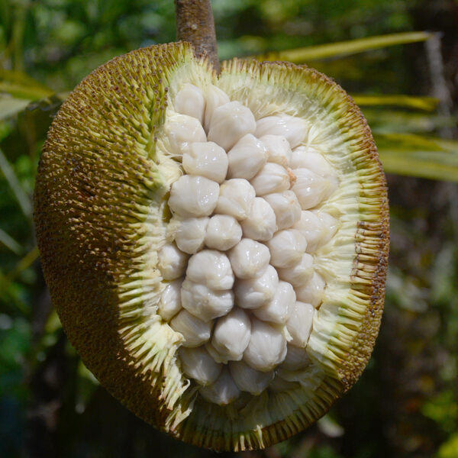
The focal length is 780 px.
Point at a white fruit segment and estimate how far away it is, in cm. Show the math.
Pixel: (230, 336)
Opposite edges: (220, 362), (242, 310)
Size in the image = √((242 - 220)² + (362 - 310)²) = 56 px
Real size ≈ 2.5 cm
Depth = focal length × real size / size in the image = 780 × 2.5 / 56 = 34.8 cm
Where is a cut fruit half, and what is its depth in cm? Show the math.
Pixel: (214, 242)
Opposite edges: (153, 46), (278, 440)
Size in the image = √((278 - 153)² + (440 - 46)²) = 413 px
Real size ≈ 18.5 cm
Depth = focal length × real size / size in the image = 780 × 18.5 / 413 = 34.9 cm
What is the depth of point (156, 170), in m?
0.34
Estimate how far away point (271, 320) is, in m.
0.35
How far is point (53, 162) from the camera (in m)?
0.34
